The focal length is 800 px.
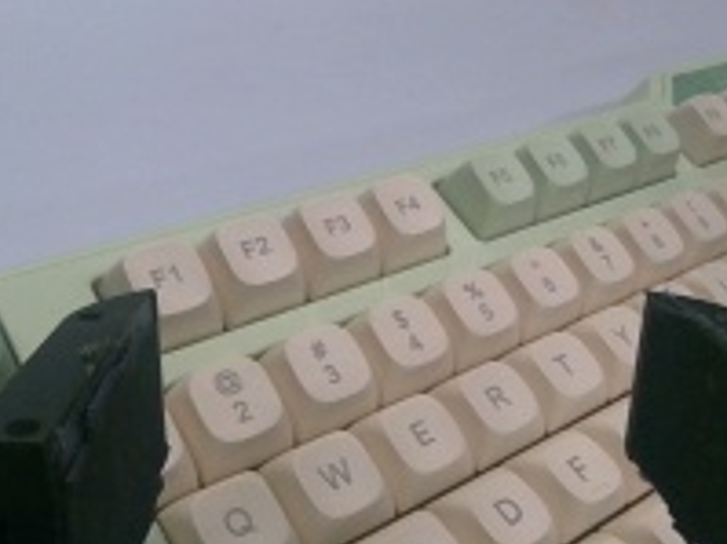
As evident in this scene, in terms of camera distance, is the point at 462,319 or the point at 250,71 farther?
the point at 250,71

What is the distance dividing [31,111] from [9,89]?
1.2 cm

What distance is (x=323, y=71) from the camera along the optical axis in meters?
0.273

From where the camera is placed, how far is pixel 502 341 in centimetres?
16.1

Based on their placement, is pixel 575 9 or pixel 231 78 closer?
pixel 231 78

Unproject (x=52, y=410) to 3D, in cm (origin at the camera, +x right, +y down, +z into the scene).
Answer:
(-2.7, 1.2, 6.7)

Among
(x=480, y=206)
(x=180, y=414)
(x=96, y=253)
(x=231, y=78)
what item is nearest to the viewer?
(x=180, y=414)

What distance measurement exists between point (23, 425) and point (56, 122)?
0.175 metres

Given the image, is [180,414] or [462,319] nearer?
[180,414]

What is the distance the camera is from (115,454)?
0.076 meters

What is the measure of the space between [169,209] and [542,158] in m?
0.096

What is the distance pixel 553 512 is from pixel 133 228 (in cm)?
12.4

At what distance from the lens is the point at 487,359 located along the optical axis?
0.161 m

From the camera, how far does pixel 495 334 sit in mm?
159

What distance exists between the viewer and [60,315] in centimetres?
14.0

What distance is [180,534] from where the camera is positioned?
115mm

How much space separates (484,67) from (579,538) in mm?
204

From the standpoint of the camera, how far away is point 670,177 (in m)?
0.225

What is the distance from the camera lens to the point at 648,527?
0.459 feet

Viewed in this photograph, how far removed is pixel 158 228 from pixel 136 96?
0.060 metres

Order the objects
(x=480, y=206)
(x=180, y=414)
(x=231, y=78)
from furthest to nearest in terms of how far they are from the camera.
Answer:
(x=231, y=78) > (x=480, y=206) > (x=180, y=414)

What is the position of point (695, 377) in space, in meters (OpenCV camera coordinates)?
(0.038, 0.012, 0.092)

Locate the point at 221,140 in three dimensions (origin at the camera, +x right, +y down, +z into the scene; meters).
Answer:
(-0.042, -0.038, 0.235)
